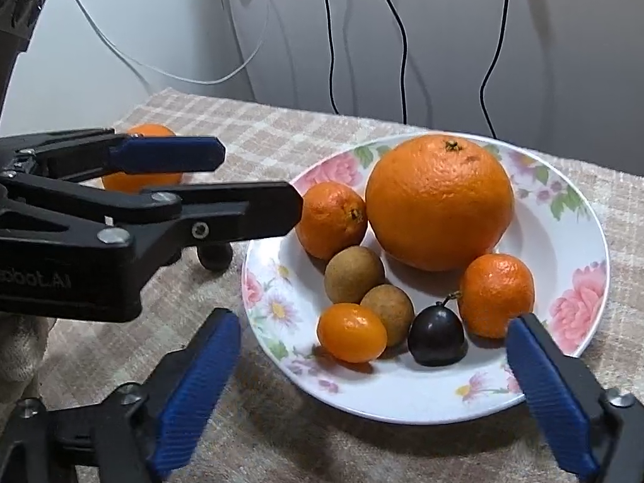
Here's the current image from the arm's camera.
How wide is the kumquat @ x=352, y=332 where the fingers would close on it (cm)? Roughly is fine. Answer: 3 centimeters
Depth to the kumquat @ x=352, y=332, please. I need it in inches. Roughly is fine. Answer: 6 inches
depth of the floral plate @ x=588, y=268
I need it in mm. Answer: 161 millimeters
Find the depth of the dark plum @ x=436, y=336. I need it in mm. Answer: 156 millimeters
